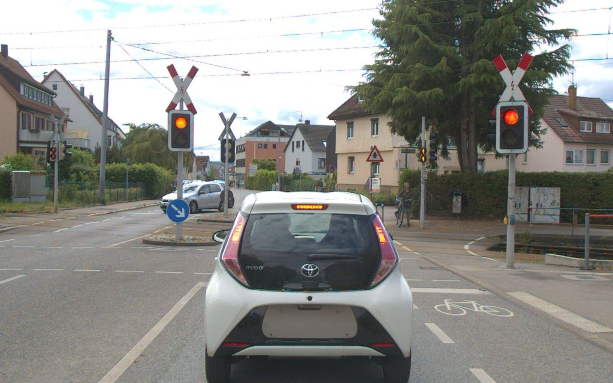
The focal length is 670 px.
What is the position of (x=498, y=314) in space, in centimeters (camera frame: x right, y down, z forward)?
(236, 145, 823)

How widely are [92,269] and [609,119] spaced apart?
5847 centimetres

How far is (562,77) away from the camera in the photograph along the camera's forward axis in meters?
26.4

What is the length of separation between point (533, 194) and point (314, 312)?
23344 millimetres

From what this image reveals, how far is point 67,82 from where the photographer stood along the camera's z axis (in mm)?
79641

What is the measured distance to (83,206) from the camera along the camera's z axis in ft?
118

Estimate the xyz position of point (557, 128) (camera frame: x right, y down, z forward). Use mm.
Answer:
(22104, -5297, 58463)

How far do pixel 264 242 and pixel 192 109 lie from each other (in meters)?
12.7

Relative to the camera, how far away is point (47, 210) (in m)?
30.7

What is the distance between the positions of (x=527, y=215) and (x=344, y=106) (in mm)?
32651

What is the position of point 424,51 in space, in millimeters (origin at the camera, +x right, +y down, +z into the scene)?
(4517, -5104, 25481)

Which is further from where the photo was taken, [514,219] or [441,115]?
[441,115]

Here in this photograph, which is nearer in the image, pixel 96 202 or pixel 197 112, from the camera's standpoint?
pixel 197 112

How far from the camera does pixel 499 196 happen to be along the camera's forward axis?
27376mm

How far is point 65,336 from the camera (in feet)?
22.1

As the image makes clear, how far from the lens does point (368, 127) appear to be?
53544 mm

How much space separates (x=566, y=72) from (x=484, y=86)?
3.68 m

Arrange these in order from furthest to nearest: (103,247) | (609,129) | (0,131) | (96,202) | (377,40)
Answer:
(609,129), (0,131), (96,202), (377,40), (103,247)

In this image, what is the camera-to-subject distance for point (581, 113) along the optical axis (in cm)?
6008

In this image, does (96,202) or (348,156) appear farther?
(348,156)

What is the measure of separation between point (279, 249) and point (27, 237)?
15.6m

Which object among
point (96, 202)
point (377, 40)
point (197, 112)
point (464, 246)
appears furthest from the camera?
point (96, 202)

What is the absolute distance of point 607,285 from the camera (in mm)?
10803
